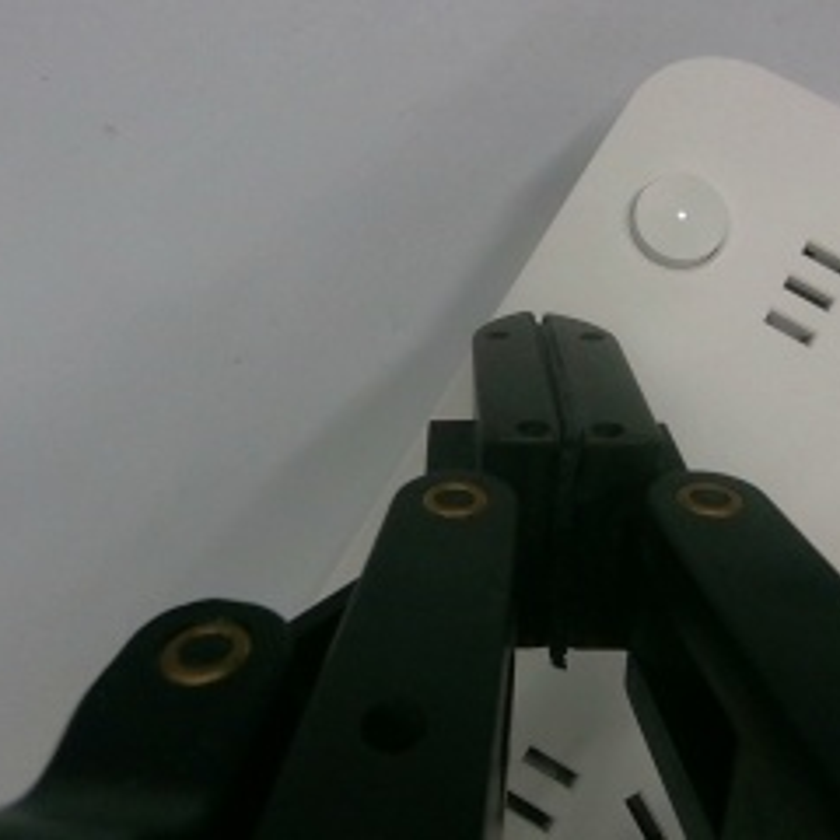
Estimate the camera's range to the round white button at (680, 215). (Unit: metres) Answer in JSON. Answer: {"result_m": 0.117}
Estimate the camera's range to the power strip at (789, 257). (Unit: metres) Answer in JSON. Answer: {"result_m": 0.118}
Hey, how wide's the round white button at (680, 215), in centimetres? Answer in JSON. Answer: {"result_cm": 1.5}
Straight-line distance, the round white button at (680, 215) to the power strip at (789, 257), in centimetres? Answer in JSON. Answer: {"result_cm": 1.8}
